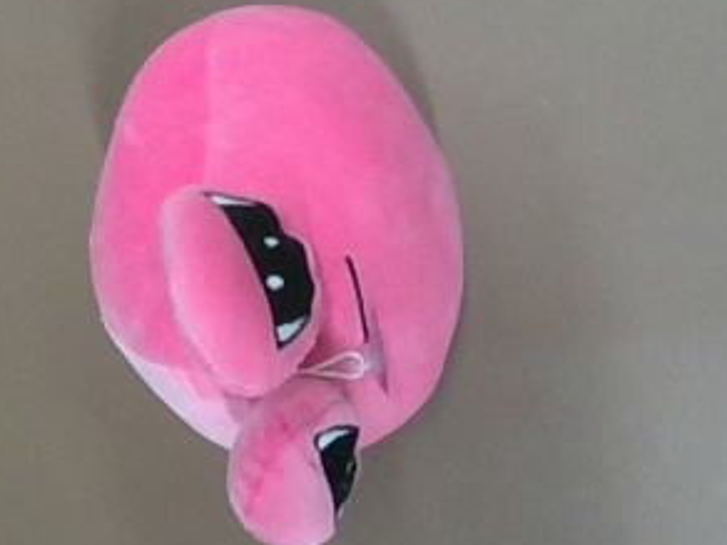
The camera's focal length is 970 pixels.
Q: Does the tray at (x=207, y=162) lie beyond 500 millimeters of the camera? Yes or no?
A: tray not visible
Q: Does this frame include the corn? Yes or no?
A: no
